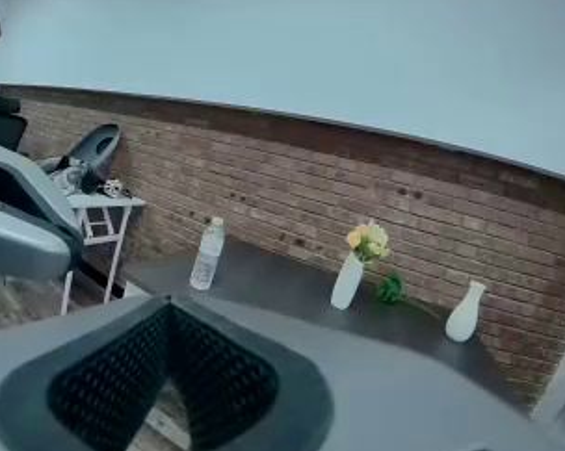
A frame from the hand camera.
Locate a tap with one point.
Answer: The camera can't see the tap from here.
